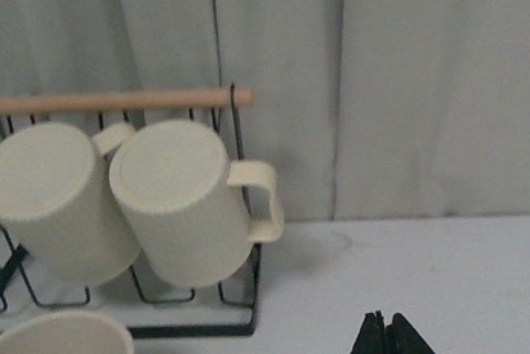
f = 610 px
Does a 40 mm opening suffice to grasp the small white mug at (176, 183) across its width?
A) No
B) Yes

A)

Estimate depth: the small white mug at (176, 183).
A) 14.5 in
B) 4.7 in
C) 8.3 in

A)

